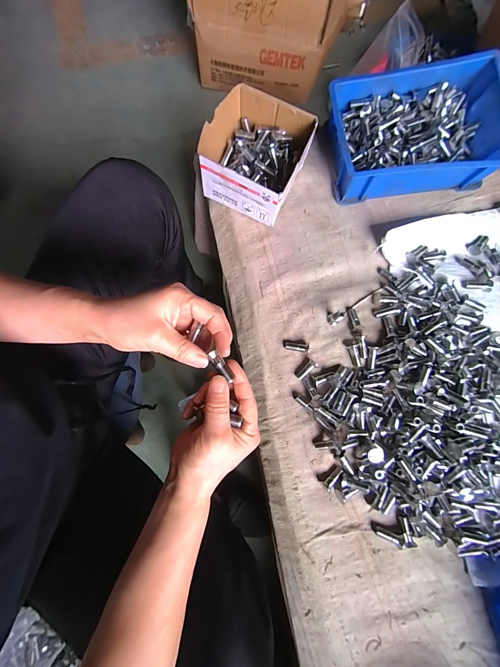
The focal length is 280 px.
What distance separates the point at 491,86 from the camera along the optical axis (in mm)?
431

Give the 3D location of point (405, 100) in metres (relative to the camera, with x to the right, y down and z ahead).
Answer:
(0.254, -0.381, 0.451)

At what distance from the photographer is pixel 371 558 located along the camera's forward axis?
374 mm

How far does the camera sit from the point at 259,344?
417 mm

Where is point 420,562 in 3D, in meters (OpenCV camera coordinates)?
(0.231, 0.311, 0.375)

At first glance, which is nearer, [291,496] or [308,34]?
[291,496]

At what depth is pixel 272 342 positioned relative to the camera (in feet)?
1.384

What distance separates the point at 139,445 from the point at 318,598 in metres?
0.484

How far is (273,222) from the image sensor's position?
457 mm

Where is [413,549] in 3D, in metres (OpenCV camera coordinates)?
(0.220, 0.290, 0.371)

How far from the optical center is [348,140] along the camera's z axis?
0.465 metres

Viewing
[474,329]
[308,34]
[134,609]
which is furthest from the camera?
[308,34]

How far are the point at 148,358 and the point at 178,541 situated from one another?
1.602ft

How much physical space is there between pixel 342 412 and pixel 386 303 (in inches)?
7.40

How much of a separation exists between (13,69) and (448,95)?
1.236m

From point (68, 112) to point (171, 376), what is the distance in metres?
0.888

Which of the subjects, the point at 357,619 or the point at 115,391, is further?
the point at 115,391

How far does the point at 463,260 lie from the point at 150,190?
503mm

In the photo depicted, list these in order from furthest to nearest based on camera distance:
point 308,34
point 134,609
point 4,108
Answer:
point 4,108 → point 308,34 → point 134,609

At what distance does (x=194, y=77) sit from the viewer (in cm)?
89.6

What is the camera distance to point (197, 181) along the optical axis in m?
0.553

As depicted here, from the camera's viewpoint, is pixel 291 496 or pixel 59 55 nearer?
pixel 291 496

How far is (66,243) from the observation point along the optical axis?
342 mm
